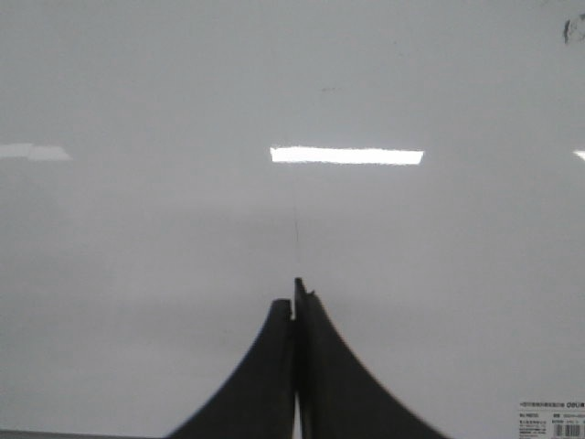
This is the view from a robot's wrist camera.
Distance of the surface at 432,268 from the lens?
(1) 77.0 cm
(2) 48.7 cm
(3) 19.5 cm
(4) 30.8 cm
4
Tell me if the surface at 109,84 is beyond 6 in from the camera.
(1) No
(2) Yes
2
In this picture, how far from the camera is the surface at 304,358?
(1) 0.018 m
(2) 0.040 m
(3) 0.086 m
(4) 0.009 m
3
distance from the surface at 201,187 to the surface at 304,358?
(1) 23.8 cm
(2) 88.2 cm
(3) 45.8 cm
1
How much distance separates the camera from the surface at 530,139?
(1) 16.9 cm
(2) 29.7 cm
2
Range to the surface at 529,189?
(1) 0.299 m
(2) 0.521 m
1
